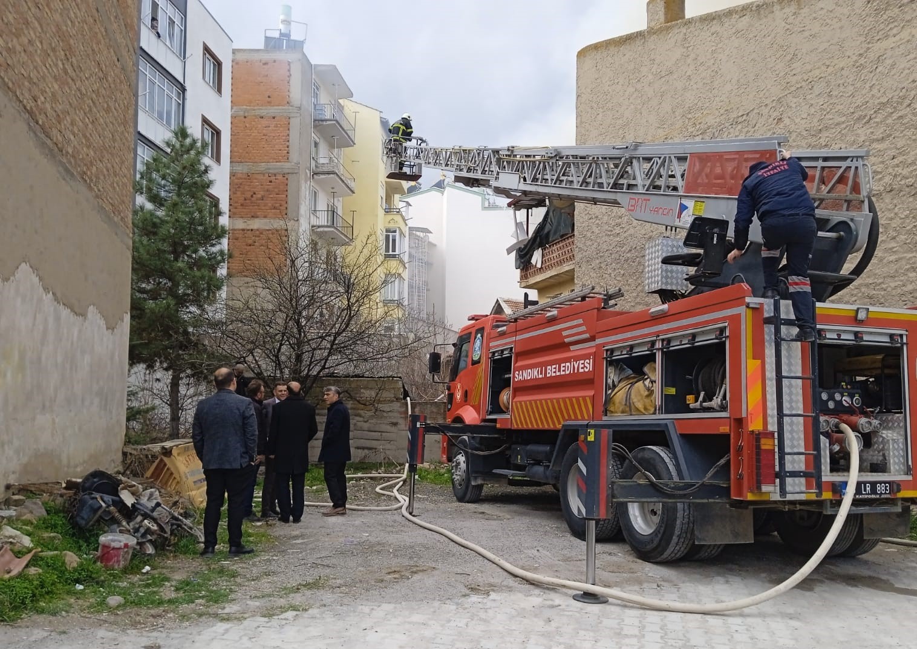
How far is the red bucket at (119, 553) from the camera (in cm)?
668.0
